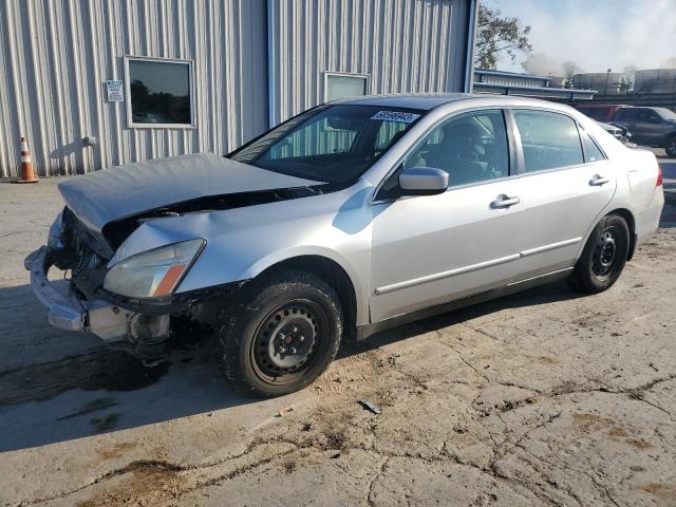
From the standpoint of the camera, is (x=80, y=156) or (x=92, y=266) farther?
(x=80, y=156)

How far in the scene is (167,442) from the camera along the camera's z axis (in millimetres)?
2941

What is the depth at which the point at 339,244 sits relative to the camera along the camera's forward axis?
10.8ft

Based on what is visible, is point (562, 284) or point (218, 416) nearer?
point (218, 416)

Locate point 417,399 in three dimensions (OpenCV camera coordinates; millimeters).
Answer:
(474, 870, 3406)

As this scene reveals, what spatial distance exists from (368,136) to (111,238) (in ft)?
6.06

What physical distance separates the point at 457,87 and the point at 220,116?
21.4 ft

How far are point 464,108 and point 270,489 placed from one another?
283 cm

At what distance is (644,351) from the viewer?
4156 mm

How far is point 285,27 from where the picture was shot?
460 inches

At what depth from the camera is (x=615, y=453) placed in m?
2.94

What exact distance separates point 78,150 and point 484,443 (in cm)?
957

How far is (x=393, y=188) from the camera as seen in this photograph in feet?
11.7

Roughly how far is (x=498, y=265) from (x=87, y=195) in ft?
9.23

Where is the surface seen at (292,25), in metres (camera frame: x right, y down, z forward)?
(-0.94, -4.66, 11.73)

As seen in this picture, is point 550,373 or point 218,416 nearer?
point 218,416

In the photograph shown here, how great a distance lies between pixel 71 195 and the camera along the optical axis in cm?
358

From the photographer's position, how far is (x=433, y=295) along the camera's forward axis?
3877 millimetres

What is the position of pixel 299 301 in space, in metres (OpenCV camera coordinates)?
(-0.22, 0.27, 3.21)

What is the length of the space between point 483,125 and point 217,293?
2.40m

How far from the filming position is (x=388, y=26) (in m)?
13.1

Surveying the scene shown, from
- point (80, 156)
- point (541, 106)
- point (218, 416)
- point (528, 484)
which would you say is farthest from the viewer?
point (80, 156)

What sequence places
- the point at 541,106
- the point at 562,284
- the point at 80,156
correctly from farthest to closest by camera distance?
the point at 80,156, the point at 562,284, the point at 541,106
